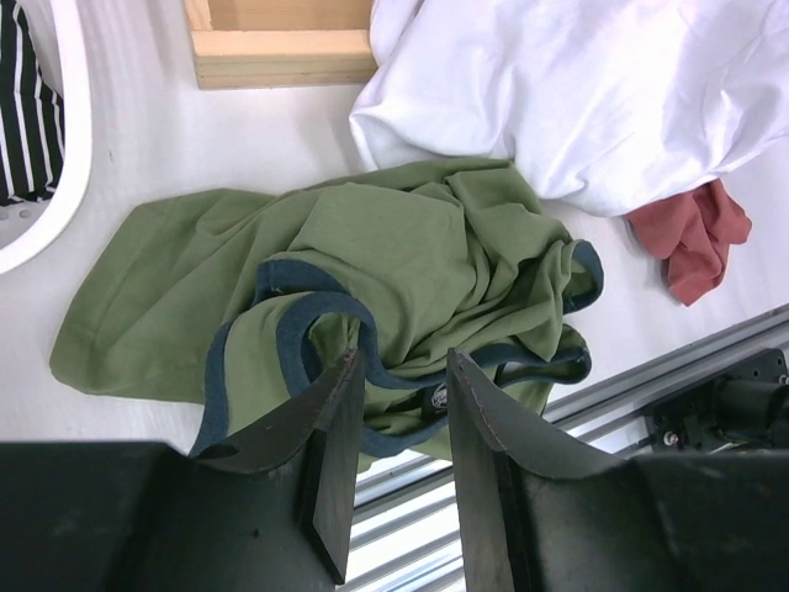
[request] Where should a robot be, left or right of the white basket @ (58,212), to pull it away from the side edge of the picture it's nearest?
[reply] right
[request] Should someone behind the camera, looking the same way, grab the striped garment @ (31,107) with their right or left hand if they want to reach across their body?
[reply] right
